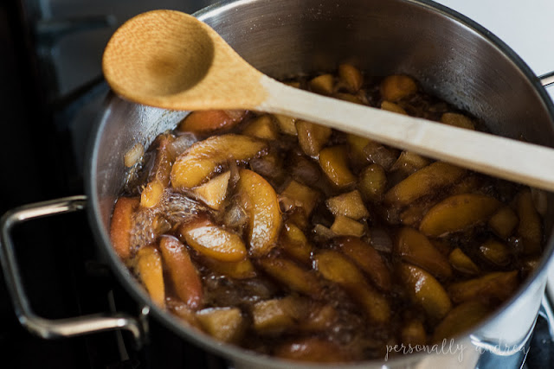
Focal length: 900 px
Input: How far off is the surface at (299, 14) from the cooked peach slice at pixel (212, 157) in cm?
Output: roughly 10.2 cm
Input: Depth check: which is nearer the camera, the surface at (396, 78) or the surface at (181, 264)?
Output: the surface at (181, 264)
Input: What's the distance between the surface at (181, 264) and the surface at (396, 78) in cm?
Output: roughly 18.5 cm
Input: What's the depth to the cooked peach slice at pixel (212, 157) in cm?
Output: roughly 50.7 cm
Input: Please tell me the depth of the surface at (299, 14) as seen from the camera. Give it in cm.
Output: roughly 53.1 cm
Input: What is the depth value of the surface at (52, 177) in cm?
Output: roughly 55.7 cm
